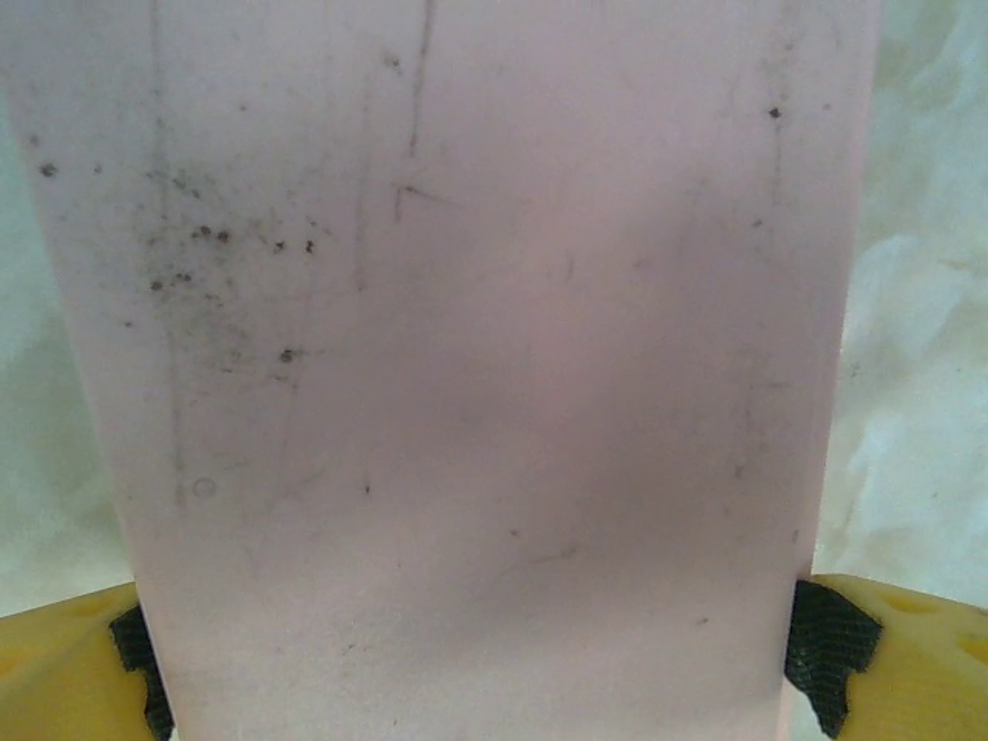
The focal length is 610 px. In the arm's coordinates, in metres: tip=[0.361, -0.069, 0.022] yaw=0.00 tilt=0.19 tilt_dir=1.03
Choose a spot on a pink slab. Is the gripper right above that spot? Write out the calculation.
Pink slab: at (463, 340)
Going straight down, the gripper lands at: (498, 606)
Gap right in the picture ≈ -0.005 m
Gap up in the picture ≈ 0.044 m
Picture right, in the arm's axes = (cos(yaw), sin(yaw)) = (cos(0.00), sin(0.00)) = (1.000, 0.000)
Picture up, in the arm's axes = (-sin(yaw), cos(yaw)) = (0.000, 1.000)
Move = gap right × picture right + gap up × picture up = -0.005 × (1.000, 0.000) + 0.044 × (0.000, 1.000) = (-0.005, 0.044) m
Goal = tip + move = (0.361, -0.069) + (-0.005, 0.044) = (0.356, -0.025) m
Length of the move = √((-0.005)² + 0.044²) = 0.044 m
Lined up (within 0.02 m)? 0.044 ≥ 0.02, so no
